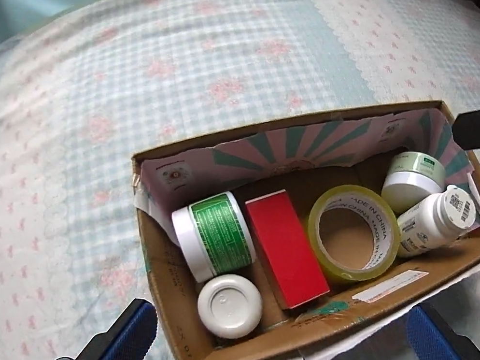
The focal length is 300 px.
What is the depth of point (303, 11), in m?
0.428
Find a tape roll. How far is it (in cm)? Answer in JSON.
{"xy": [353, 235], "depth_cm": 32.4}
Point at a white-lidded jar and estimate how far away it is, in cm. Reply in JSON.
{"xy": [230, 307], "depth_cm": 23.1}
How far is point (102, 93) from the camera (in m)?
0.338
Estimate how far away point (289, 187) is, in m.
0.323
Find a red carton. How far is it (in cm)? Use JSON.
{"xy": [286, 256], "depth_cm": 26.0}
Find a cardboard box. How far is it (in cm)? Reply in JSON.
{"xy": [331, 338], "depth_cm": 19.2}
